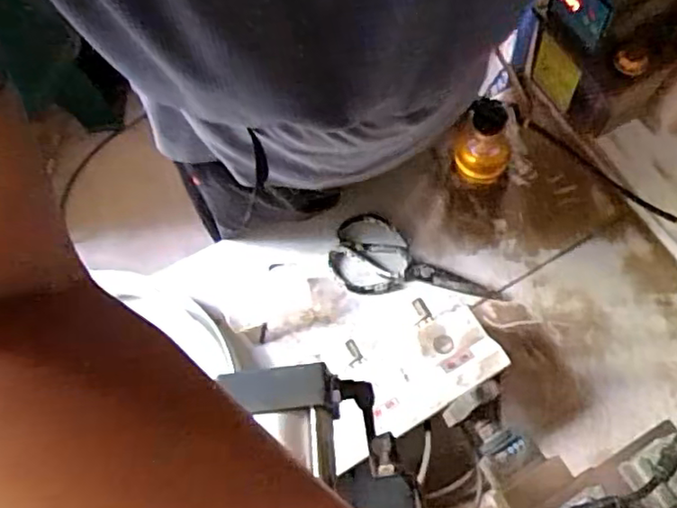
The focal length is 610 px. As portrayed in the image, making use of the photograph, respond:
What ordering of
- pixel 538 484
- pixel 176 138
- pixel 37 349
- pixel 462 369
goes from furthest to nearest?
pixel 462 369 → pixel 176 138 → pixel 538 484 → pixel 37 349

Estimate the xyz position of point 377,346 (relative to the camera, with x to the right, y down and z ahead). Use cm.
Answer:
(5.3, 11.8, 79.2)

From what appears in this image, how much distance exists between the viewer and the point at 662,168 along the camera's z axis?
28.84 inches

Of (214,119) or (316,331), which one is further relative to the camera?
(316,331)

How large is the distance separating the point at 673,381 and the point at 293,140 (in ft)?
1.877

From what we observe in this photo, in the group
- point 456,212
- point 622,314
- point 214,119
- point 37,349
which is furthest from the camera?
point 456,212

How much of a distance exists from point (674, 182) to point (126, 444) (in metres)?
0.708

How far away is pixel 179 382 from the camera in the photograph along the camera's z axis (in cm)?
24.7

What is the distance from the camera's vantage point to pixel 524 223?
2.742 feet

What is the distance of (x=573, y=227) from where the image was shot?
825 millimetres

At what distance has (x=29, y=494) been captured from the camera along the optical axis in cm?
22.9

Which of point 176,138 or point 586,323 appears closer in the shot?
point 176,138

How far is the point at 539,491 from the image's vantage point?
1.655 ft

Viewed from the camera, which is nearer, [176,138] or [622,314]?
[176,138]

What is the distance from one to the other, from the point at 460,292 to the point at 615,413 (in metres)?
0.240

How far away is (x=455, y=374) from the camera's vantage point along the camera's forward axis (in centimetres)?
67.9

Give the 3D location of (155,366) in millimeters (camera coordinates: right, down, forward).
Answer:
(-71, 44, 251)

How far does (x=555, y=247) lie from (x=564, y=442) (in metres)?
0.255

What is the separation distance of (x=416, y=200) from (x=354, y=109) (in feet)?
1.672

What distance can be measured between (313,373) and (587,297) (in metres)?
0.512

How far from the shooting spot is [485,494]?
70.3 cm

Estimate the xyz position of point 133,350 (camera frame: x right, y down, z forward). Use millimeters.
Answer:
(-81, 38, 255)

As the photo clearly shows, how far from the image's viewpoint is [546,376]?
2.485ft
